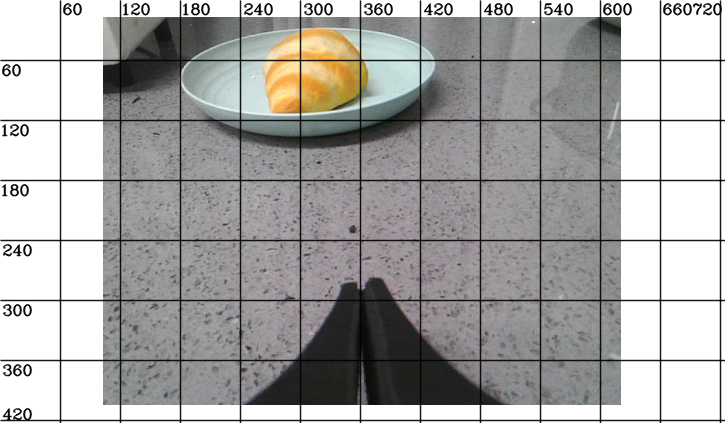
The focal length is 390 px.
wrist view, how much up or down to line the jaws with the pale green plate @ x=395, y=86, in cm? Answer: 4.5 centimetres up
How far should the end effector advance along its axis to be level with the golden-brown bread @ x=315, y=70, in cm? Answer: roughly 20.5 centimetres
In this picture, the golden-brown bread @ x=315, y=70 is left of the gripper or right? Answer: left
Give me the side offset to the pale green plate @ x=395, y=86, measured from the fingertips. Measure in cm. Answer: 2.9 centimetres right
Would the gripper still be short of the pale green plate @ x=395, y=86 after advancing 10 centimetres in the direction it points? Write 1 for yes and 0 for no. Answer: 1
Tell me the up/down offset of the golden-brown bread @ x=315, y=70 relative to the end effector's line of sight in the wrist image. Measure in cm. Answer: 6.0 centimetres up
